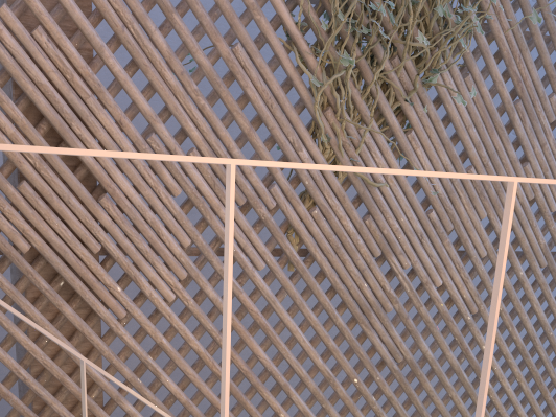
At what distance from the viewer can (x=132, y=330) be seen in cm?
441

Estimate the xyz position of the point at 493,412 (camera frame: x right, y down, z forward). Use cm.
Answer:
(139, 122, 555)

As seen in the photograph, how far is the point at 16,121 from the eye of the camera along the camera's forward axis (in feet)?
8.69

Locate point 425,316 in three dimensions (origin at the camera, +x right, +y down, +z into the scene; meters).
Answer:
(0.59, 0.40, 3.56)

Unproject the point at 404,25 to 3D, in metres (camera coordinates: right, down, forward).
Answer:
(0.42, -0.55, 3.39)

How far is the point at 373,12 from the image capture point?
134 inches

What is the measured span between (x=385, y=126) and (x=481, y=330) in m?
0.98

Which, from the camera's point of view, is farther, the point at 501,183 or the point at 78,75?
the point at 501,183

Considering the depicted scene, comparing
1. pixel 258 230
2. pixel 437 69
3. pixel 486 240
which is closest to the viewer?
pixel 258 230

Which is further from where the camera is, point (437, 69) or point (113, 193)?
point (437, 69)

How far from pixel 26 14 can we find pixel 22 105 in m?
0.23

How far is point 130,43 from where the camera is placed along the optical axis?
2844 millimetres

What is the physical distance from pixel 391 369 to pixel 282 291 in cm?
59

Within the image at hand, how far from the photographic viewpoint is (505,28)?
12.2ft

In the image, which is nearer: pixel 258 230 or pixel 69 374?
pixel 69 374

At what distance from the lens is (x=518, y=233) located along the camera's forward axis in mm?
3828

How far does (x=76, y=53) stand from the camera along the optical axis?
275 centimetres

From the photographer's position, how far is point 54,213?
9.16ft

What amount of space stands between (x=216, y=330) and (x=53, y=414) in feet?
2.04

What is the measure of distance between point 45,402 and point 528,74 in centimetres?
224

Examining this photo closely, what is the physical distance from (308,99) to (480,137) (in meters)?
0.82

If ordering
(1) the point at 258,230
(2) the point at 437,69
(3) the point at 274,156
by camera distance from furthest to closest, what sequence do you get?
(3) the point at 274,156, (2) the point at 437,69, (1) the point at 258,230

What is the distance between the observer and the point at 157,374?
9.46 feet
